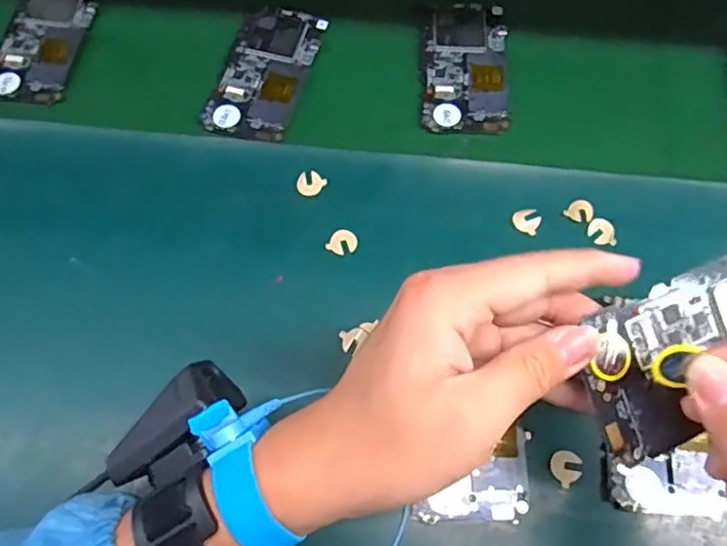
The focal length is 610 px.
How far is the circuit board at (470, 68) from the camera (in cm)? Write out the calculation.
Endpoints: (468, 3), (467, 133)
True span ≈ 10.1 cm
Span in the image = √((468 - 467)² + (133 - 3)²) = 130 px
Depth = focal length × true span / span in the image = 610 × 10.1 / 130 = 47.4 cm
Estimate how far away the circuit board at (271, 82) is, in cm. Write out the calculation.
Endpoints: (289, 9), (236, 137)
True span ≈ 10.8 cm
Span in the image = √((289 - 236)² + (137 - 9)²) = 139 px
Depth = focal length × true span / span in the image = 610 × 10.8 / 139 = 47.4 cm
